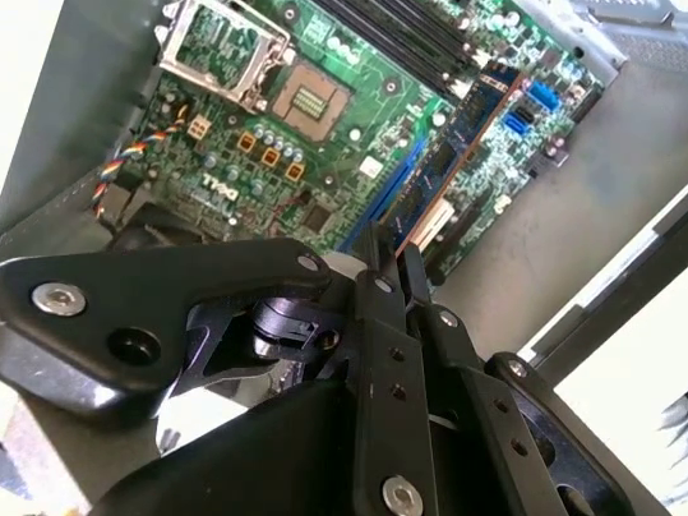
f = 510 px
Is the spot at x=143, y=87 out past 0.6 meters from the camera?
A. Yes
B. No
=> B
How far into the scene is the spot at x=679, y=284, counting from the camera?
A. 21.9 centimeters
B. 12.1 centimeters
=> A
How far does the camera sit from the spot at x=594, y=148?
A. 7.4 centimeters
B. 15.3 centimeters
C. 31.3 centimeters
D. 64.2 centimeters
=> C
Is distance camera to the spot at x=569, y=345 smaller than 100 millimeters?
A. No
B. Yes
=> A
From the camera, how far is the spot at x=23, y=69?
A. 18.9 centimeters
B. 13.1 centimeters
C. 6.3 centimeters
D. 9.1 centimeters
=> A
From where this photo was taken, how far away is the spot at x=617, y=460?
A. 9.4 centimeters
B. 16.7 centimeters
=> A
